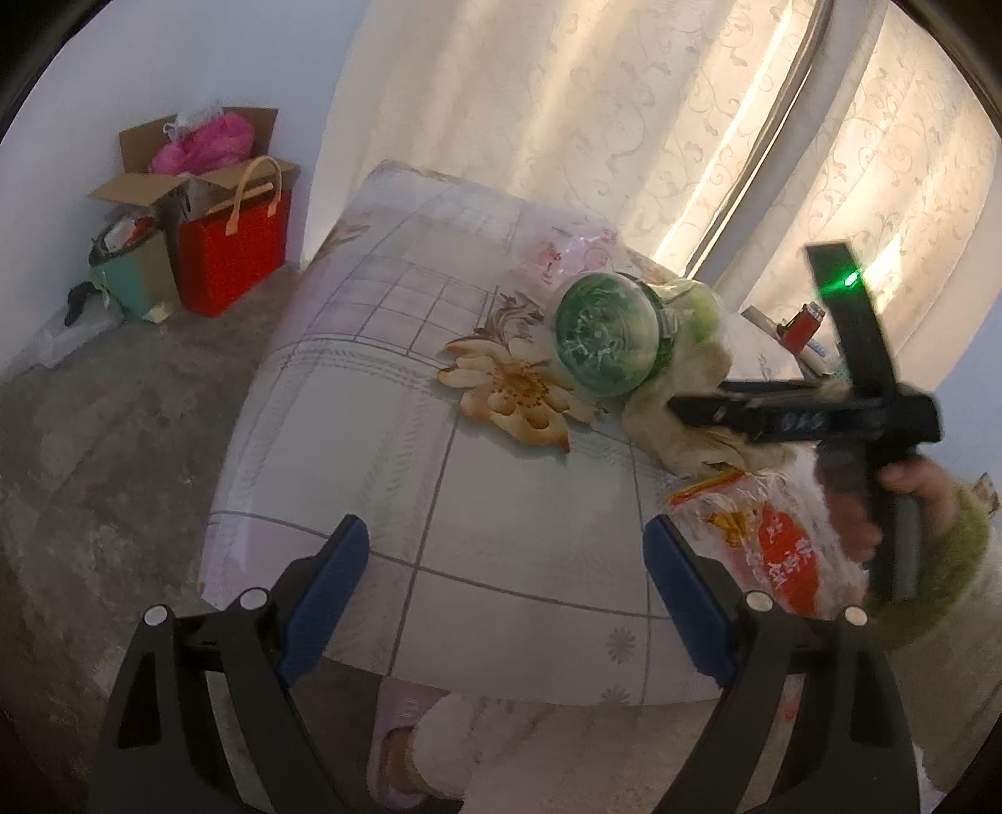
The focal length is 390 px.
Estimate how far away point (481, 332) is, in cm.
23.0
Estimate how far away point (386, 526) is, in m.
0.13
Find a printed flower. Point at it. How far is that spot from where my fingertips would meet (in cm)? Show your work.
Where the fingertips would meet: pixel (500, 523), depth ≈ 13.1 cm
Printed flower: pixel (516, 394), depth ≈ 20.4 cm
Ahead = object depth − fingertip depth = 20.4 − 13.1 = 7.3 cm
Right of the fingertips ≈ 0.8 cm
Down from the fingertips ≈ -5.0 cm
Distance = √(ahead² + right² + down²) = √(7.3² + 0.8² + (-5.0)²) = 8.9 cm
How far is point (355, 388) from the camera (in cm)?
16.6
